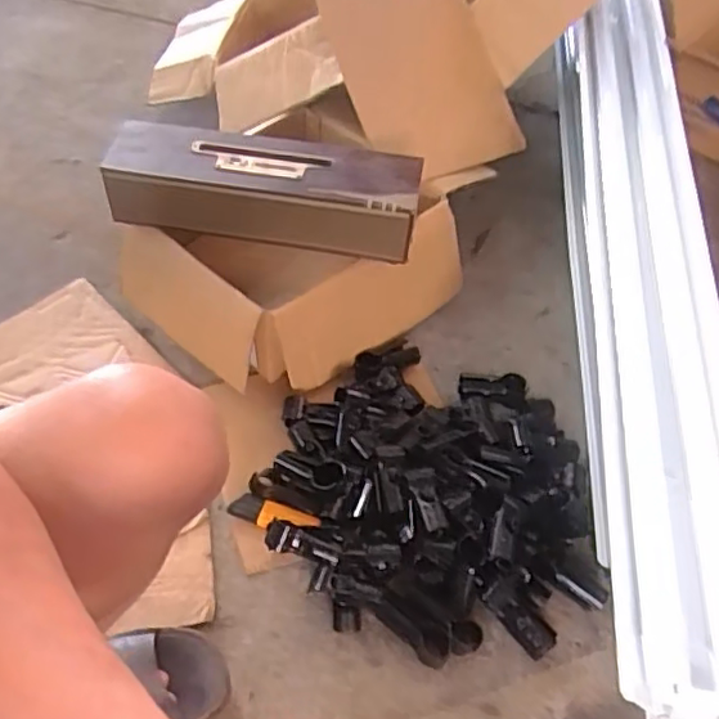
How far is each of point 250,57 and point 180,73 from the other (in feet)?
0.644

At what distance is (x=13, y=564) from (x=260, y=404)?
577mm

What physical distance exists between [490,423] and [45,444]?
1.936 feet

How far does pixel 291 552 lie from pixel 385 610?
118mm

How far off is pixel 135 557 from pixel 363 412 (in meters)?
0.480

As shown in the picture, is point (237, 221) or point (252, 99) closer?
point (237, 221)

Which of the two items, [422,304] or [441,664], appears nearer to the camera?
[441,664]

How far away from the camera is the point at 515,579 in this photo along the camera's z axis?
0.773 metres

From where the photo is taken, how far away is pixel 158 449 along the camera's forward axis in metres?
0.401

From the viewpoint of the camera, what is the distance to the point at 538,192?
120.7cm

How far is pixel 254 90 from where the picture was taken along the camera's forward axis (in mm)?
1167

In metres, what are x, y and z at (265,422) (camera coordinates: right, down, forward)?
(-0.121, 0.079, 0.893)

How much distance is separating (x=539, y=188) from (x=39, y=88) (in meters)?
1.016

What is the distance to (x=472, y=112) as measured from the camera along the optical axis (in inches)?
44.99

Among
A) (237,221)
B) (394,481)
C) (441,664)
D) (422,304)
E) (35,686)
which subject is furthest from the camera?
(422,304)

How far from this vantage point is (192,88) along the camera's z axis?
128.7cm

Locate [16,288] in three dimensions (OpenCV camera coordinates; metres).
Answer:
(-0.505, -0.104, 1.014)

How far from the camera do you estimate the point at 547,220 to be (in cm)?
115.5

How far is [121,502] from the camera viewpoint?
1.311 ft

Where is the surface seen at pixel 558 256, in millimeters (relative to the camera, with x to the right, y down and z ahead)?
(282, -148, 1085)

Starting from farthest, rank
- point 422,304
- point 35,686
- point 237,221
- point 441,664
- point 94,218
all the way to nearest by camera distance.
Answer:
point 94,218, point 422,304, point 237,221, point 441,664, point 35,686

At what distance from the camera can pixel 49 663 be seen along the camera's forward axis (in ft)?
0.962
